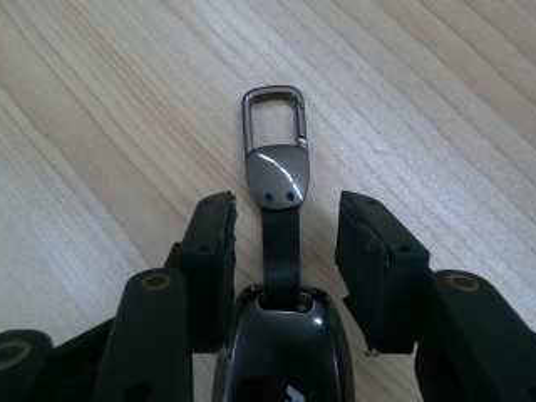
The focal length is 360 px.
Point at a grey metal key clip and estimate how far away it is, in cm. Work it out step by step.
Pixel: (277, 163)
Edges: (244, 149), (306, 145)
Span in pixels = √((306 - 244)² + (149 - 145)²) = 62 px
Real span ≈ 2.1 cm
Distance = focal length · real span / span in pixels = 360 · 2.1 / 62 = 12.2 cm
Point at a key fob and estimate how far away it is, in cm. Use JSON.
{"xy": [283, 357], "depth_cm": 10.1}
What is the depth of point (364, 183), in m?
0.123
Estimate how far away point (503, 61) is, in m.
0.123
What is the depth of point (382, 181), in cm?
12.3
